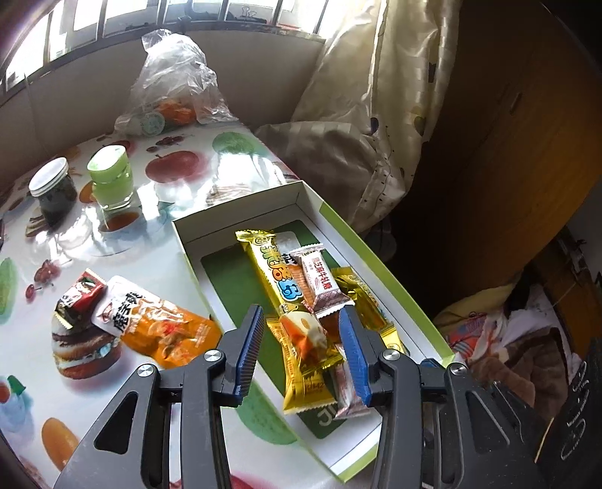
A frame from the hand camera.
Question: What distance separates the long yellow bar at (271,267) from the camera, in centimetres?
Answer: 17.8 cm

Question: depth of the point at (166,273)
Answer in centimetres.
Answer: 18.8 cm

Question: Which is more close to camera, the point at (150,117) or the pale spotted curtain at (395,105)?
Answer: the point at (150,117)

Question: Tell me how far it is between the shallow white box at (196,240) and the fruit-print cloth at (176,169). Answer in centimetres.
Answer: 14.3 cm

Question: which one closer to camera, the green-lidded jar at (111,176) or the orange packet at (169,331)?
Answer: the orange packet

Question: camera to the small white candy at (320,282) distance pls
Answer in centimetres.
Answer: 18.6 cm

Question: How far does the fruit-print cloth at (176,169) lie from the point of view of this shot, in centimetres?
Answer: 27.6 cm

